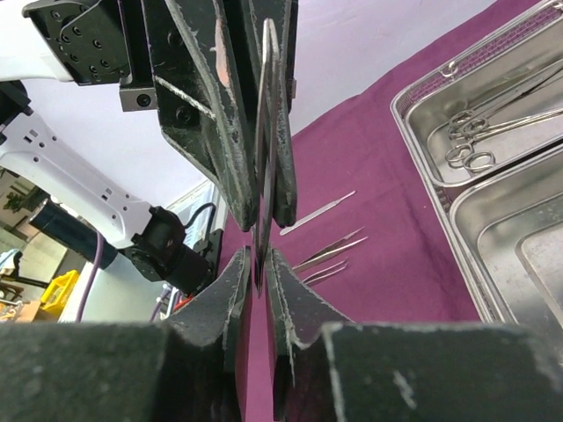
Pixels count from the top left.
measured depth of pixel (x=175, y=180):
0.868m
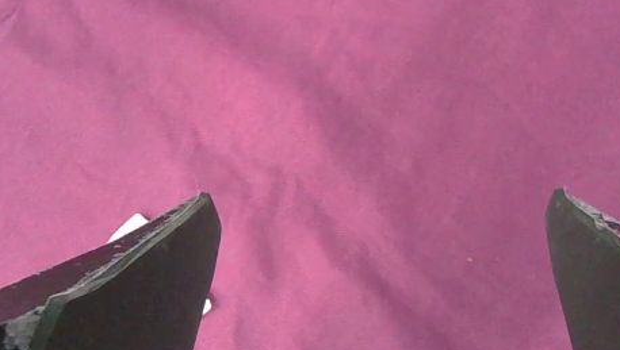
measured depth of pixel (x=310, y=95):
0.296m
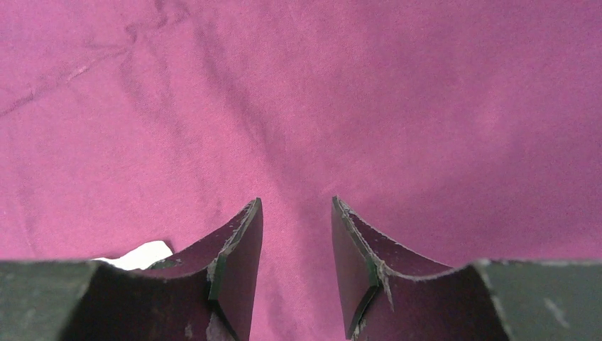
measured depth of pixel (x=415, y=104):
0.183m
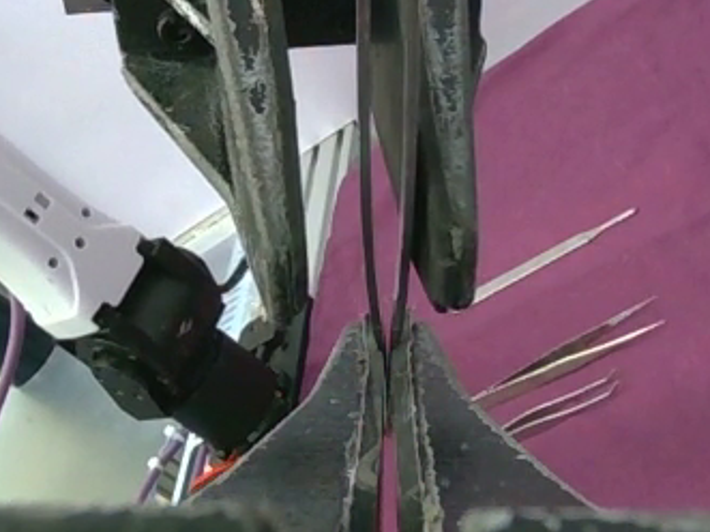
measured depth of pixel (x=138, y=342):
0.525m
